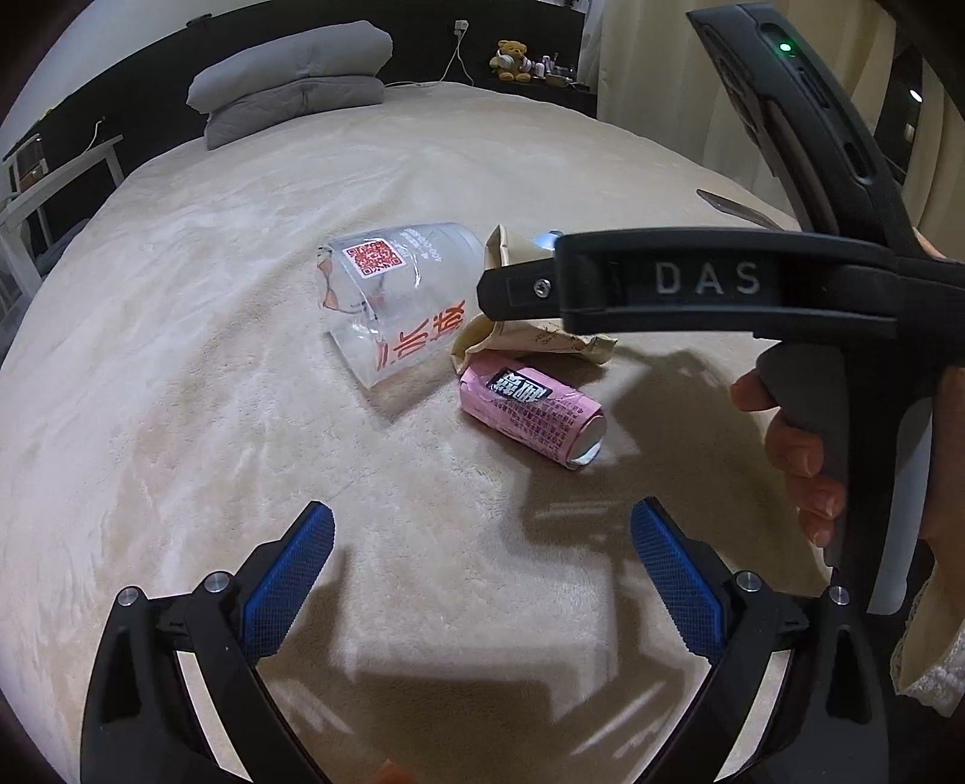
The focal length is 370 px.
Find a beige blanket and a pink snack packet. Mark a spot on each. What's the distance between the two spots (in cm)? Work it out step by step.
Beige blanket: pixel (241, 422), depth ≈ 15.9 cm
Pink snack packet: pixel (530, 410), depth ≈ 15.0 cm
Gap across the image ≈ 14.1 cm
Depth gap = 15.9 − 15.0 = 0.9 cm
Distance = √(gap across the image² + depth gap²) = √(14.1² + 0.9²) = 14.1 cm
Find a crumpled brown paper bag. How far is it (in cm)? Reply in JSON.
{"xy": [537, 338], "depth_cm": 15.8}
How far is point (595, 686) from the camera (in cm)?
10.4
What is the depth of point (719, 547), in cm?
13.6
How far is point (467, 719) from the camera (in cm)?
9.5
